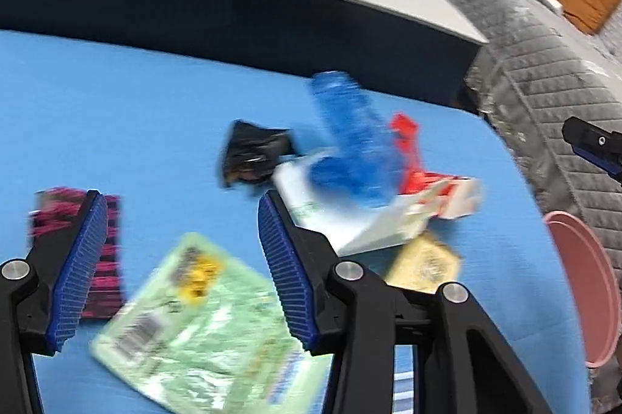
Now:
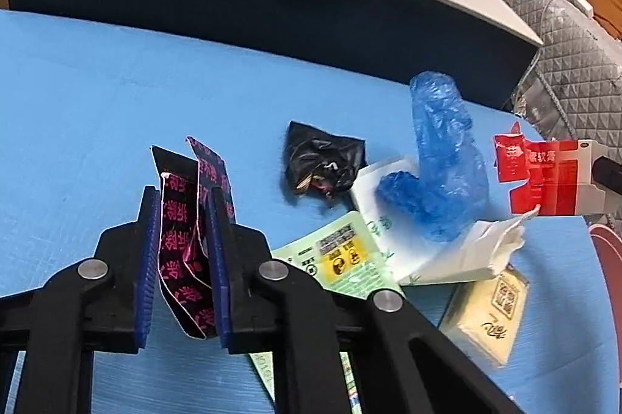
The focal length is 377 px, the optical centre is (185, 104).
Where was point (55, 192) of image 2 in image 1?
[32, 181]
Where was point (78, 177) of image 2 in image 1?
[51, 169]
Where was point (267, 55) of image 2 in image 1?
[218, 64]
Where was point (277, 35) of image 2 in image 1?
[226, 46]
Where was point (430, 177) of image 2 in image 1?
[350, 162]
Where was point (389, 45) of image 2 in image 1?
[330, 51]
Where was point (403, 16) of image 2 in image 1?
[342, 24]
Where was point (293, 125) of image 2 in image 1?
[237, 123]
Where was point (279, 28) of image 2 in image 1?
[228, 40]
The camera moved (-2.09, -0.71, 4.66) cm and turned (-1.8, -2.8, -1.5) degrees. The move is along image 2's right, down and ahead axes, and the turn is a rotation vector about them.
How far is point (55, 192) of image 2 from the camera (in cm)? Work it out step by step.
In image 1: (32, 181)
Lens distortion: too large to triangulate
Depth by eye: about 20.6 cm
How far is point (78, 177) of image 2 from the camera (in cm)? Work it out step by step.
In image 1: (51, 169)
Lens distortion: too large to triangulate
Depth by eye: about 21.6 cm
